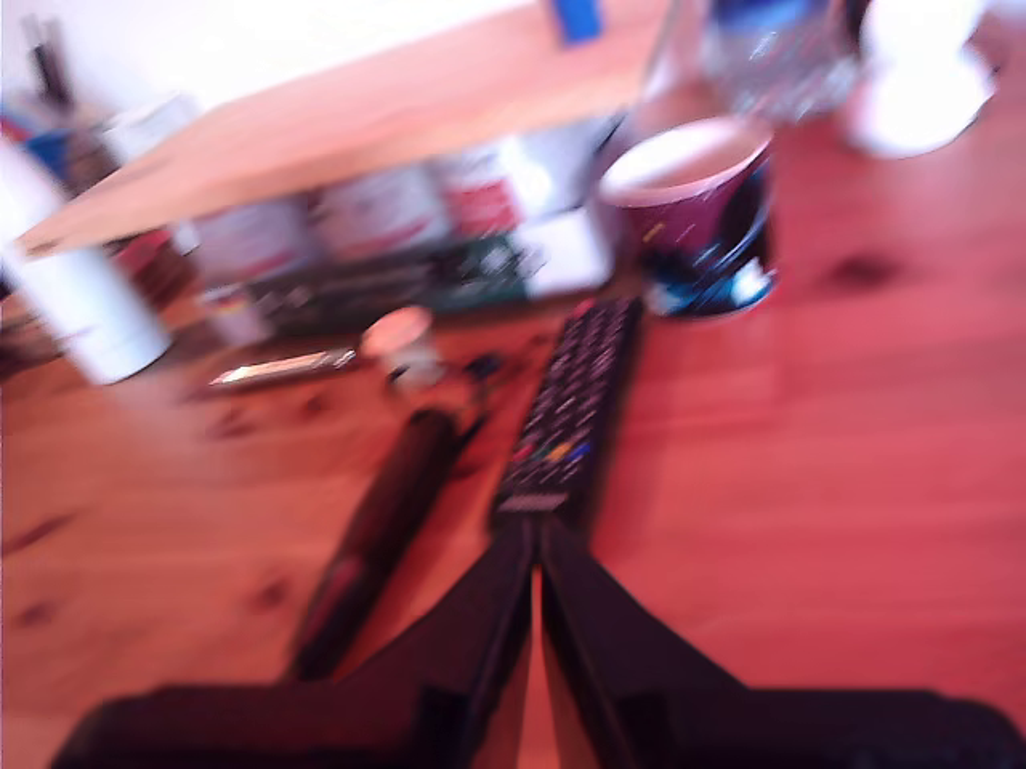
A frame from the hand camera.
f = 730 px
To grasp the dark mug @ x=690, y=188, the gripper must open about 7.2 centimeters.
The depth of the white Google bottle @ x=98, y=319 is 60.0 centimeters.
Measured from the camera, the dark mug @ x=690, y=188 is 35.4 centimeters away.
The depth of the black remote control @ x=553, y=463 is 31.7 centimeters.
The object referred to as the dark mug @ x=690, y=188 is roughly 10.8 centimeters long.
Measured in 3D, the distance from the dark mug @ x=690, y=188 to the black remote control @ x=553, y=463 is 15.1 centimeters.
